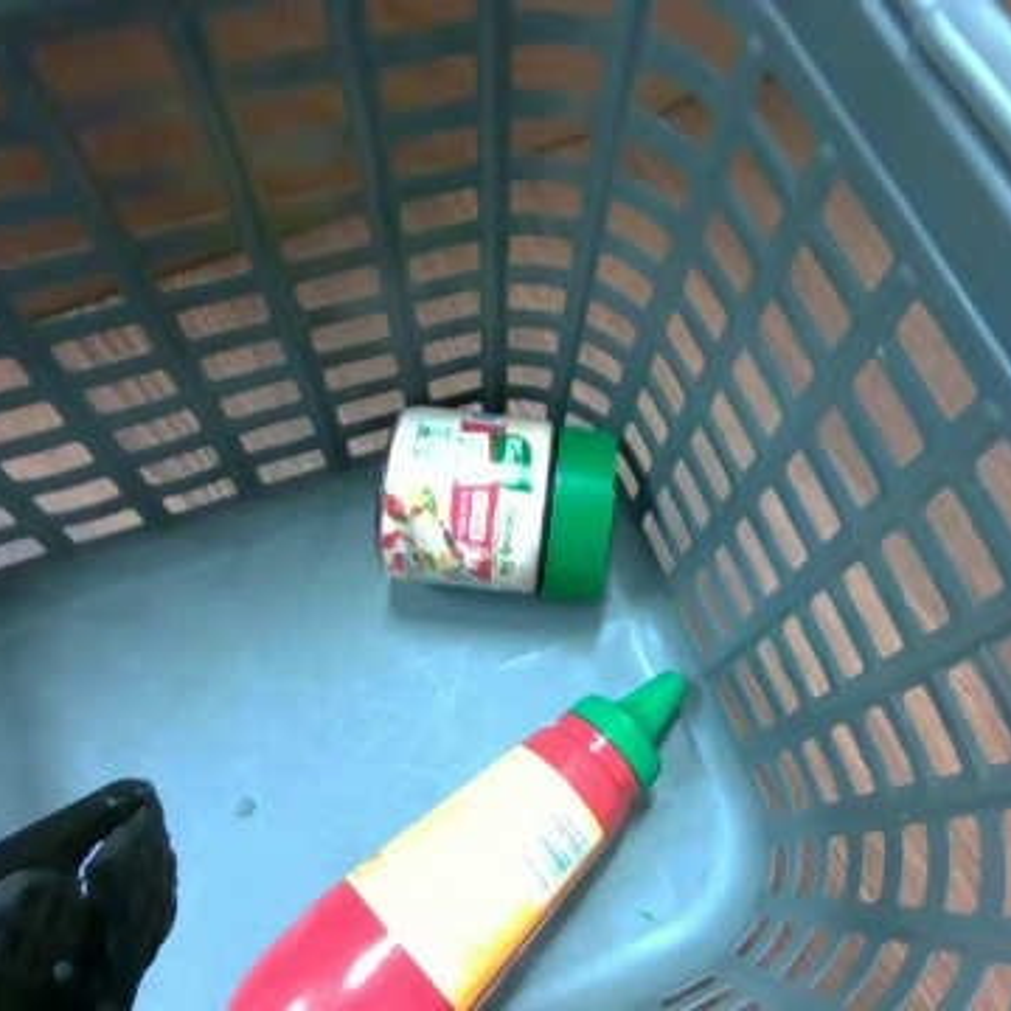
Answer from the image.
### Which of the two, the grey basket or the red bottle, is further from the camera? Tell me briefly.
Looks like the grey basket.

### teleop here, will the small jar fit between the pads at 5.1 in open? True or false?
True

